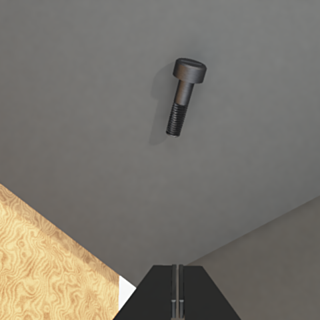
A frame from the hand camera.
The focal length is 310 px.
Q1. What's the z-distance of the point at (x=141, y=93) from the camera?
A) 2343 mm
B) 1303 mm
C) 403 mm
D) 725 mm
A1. C

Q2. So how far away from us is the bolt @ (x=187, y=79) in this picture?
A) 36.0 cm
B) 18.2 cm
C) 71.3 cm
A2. A

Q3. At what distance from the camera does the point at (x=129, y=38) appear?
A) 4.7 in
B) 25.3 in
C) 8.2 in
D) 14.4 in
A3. D

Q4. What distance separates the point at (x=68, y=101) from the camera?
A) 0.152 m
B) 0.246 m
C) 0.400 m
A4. C

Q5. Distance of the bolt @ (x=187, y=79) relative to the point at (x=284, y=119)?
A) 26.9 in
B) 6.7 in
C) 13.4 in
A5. B

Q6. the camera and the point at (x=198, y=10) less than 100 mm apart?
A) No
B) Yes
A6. A

